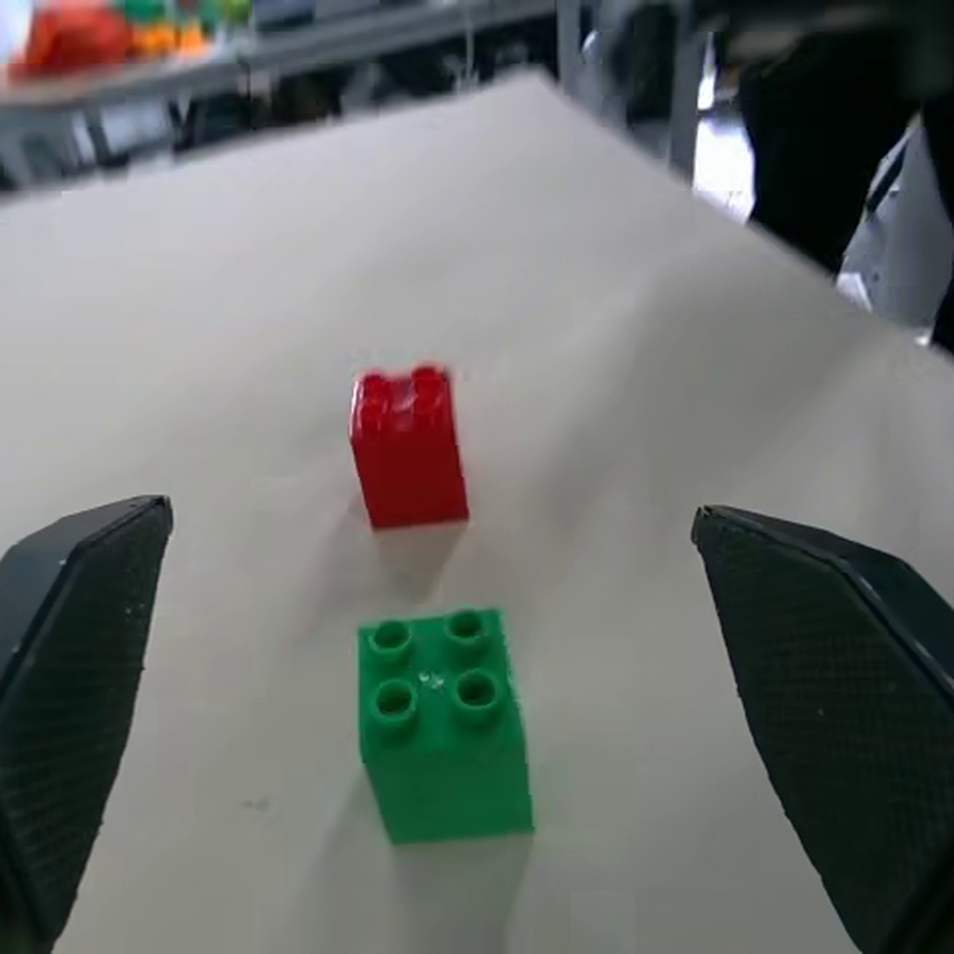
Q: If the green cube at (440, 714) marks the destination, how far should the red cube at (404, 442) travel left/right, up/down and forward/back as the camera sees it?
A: 0.2 in right, 2.2 in down, 3.2 in back
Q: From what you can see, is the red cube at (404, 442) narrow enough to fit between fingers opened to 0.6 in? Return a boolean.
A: False
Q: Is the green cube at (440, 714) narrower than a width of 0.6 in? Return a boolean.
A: False
